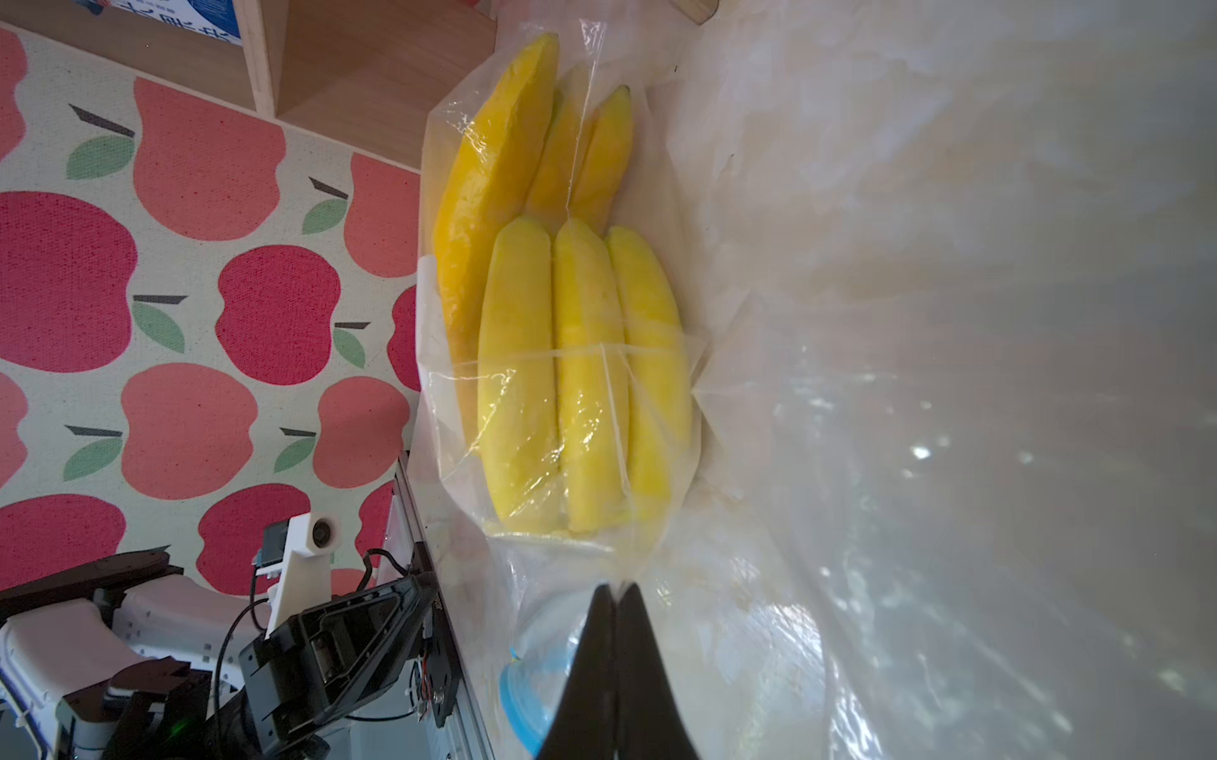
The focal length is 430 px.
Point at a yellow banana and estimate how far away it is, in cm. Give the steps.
Location: (589, 336)
Endpoints: (585, 224), (598, 528)
Size in pixels = √((598 - 585)² + (528 - 224)²) = 304 px
Actual size ≈ 13.5 cm
Distance = focal length × actual size / size in pixels = 430 × 13.5 / 304 = 19.1 cm
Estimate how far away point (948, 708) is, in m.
0.122
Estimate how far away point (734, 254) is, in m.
0.197
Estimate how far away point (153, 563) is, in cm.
42.6
